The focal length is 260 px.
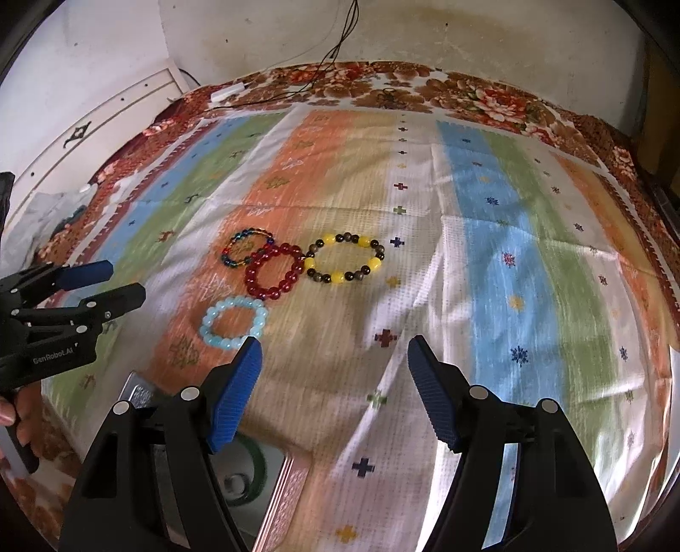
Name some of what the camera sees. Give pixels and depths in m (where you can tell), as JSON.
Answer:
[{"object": "white headboard", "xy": [106, 119]}, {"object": "green bangle", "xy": [255, 463]}, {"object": "metal tin", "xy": [289, 480], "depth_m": 0.112}]

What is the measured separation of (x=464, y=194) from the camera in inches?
13.37

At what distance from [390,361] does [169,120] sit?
108.8 cm

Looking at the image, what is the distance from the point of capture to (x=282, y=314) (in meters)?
0.25

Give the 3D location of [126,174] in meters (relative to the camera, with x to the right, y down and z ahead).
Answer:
(-0.597, -0.291, 0.509)

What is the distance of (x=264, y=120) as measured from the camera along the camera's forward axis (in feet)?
1.87

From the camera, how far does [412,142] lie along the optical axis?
44.3 cm

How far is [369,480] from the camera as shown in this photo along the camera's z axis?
0.486 feet

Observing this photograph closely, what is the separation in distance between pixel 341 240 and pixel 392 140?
0.958 feet

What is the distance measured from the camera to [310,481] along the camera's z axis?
0.15 meters

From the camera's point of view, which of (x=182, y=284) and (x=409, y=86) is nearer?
(x=182, y=284)

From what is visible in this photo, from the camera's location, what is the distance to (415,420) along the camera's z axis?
0.576ft

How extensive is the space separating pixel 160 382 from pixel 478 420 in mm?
270

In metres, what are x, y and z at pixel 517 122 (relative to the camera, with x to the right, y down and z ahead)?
(0.535, -0.468, 0.542)

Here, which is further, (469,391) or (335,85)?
(335,85)

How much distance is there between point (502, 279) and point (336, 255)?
0.623 feet

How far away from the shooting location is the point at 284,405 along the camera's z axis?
0.19 metres

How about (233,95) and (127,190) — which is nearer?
(127,190)
